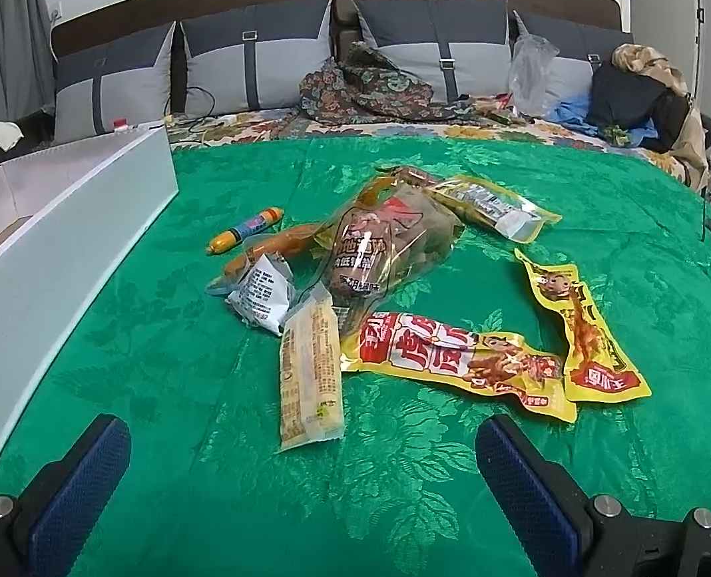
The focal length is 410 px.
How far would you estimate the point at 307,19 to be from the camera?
4.048ft

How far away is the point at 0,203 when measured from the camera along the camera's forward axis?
0.444 m

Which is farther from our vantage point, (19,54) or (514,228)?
(19,54)

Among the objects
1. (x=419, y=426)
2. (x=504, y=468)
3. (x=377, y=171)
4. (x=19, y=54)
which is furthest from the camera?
(x=19, y=54)

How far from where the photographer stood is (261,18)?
121.5cm

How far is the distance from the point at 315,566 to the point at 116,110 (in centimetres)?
161.2

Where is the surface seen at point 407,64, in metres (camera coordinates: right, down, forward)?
(0.201, -0.766, 1.262)

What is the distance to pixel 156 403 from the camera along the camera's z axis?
0.228m

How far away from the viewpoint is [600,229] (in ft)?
1.369

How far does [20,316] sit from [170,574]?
0.205 meters

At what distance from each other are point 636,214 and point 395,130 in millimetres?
702

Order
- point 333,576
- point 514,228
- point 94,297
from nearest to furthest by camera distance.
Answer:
1. point 333,576
2. point 94,297
3. point 514,228

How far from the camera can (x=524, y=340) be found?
0.897 feet

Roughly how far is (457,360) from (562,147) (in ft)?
2.129

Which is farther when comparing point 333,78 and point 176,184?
point 333,78

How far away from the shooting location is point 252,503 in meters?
0.179

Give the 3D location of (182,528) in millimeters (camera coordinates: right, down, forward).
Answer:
(-81, 119, 163)

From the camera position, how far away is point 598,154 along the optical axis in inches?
26.78

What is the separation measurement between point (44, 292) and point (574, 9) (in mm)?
1947

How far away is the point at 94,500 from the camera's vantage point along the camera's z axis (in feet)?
0.244

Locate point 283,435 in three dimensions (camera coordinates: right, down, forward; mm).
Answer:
(-37, 78, 207)

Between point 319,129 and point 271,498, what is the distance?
1009mm

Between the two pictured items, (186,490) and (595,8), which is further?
(595,8)
